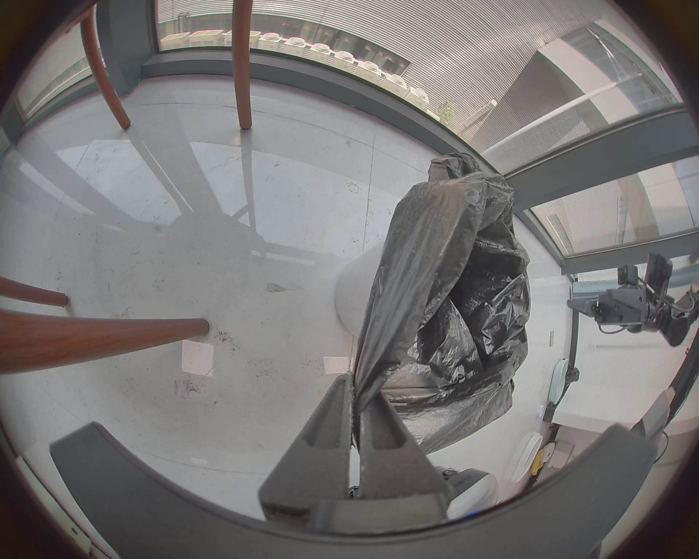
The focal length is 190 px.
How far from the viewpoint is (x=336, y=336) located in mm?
343

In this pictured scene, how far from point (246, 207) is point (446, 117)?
26.17 inches

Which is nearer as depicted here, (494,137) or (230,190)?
(230,190)

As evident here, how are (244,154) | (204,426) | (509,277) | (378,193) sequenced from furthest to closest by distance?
1. (378,193)
2. (244,154)
3. (204,426)
4. (509,277)

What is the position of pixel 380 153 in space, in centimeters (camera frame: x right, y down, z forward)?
(8.1, -32.4, 42.8)

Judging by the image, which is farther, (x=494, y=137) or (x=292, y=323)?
(x=494, y=137)

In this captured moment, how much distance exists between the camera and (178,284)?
246mm

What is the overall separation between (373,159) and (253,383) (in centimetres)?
54.1

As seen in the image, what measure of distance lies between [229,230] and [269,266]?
0.096m

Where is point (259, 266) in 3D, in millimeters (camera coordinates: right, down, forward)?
(-152, -23, 303)

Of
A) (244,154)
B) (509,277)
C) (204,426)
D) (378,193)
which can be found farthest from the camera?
(378,193)

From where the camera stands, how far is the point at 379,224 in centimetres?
40.1

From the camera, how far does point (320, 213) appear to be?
0.352 meters

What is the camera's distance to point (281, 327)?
307mm

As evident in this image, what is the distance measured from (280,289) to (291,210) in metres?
0.148

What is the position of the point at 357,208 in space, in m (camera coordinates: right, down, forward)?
(0.017, -0.151, 0.384)

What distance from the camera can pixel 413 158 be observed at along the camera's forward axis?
47.5 cm

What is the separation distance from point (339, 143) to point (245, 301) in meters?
0.397

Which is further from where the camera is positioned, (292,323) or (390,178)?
(390,178)

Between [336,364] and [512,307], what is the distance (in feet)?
0.963

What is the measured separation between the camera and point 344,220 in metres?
0.370

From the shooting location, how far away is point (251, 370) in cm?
27.9

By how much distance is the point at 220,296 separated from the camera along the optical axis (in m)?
0.273
